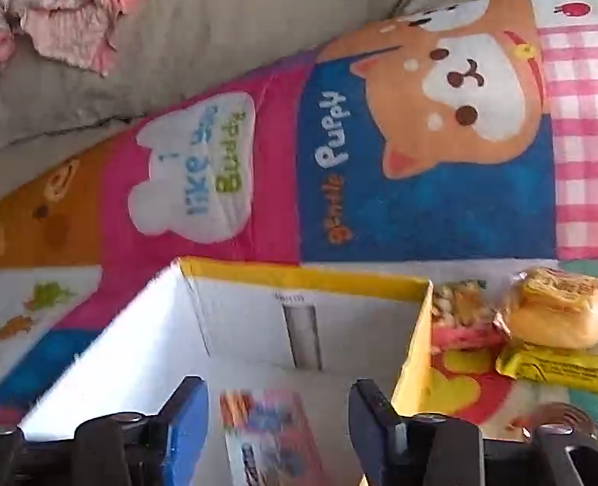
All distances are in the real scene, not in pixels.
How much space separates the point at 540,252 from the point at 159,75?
966 mm

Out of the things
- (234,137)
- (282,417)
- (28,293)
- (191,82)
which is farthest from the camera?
(191,82)

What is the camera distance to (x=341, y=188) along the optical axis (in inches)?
17.62

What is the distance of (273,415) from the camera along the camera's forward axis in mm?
312

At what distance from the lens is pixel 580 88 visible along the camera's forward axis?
1.260ft

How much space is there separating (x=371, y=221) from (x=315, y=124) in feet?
0.299

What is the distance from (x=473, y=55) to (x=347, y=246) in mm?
185

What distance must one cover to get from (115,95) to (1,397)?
979 millimetres

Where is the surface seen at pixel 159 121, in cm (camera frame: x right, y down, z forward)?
(-13.6, -12.0, 54.6)

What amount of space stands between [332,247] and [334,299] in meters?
0.135

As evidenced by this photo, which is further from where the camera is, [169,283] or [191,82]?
[191,82]

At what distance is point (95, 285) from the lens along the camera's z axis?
0.516 m

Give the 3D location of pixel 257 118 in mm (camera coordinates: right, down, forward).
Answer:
(-35, -106, 484)

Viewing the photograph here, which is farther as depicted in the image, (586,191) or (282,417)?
(586,191)

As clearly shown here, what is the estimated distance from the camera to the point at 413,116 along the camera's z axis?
16.91 inches

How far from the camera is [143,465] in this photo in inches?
3.60

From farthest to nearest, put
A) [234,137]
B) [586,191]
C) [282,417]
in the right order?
[234,137], [586,191], [282,417]

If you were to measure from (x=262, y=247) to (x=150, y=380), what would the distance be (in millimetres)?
173

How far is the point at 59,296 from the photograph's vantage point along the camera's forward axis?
0.521 m

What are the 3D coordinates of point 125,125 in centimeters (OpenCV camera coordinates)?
(-38.9, -26.5, 123.8)

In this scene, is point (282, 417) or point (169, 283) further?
point (169, 283)

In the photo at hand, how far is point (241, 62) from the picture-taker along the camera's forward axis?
1.081 metres

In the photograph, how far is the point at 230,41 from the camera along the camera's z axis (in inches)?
42.53
